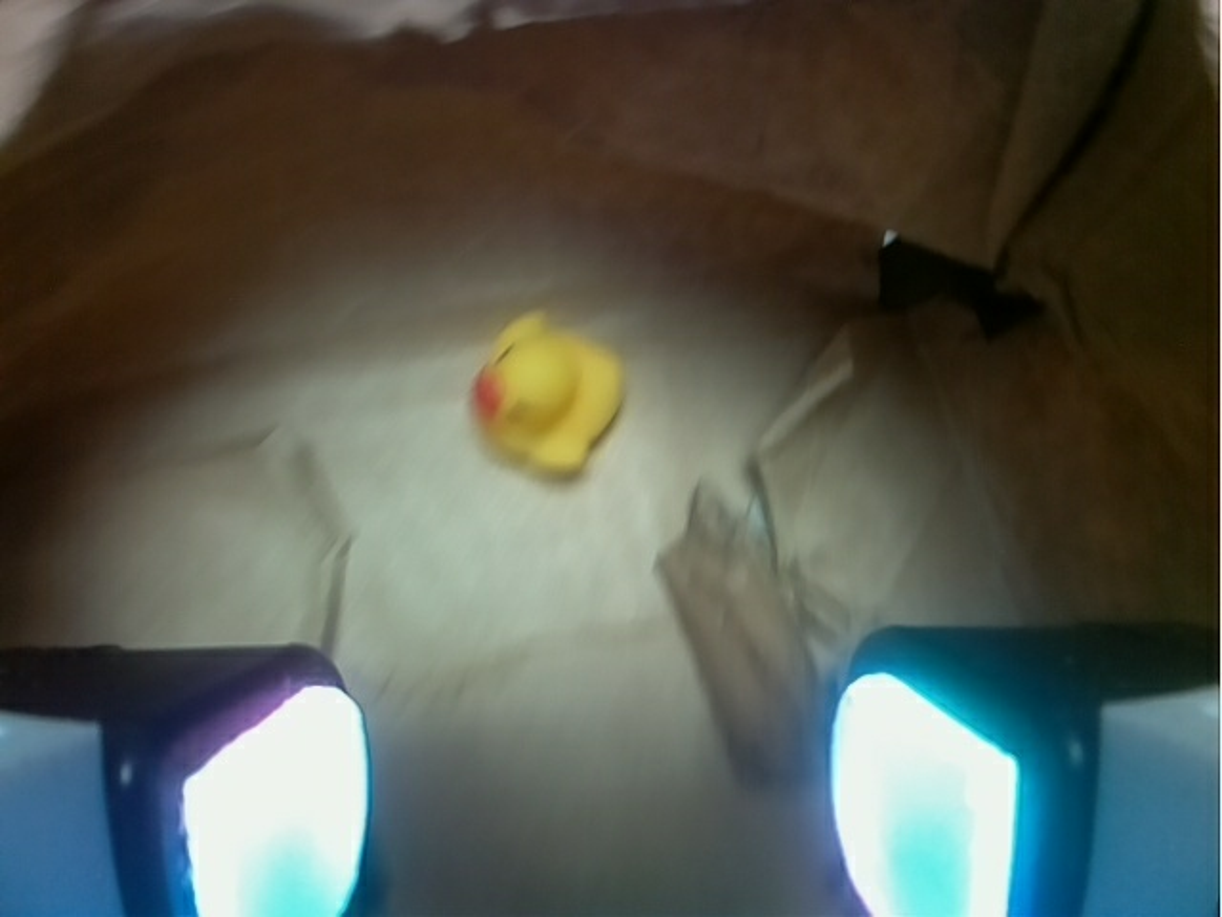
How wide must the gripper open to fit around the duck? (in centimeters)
approximately 3.1 cm
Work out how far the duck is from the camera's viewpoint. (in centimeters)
approximately 13.3 cm
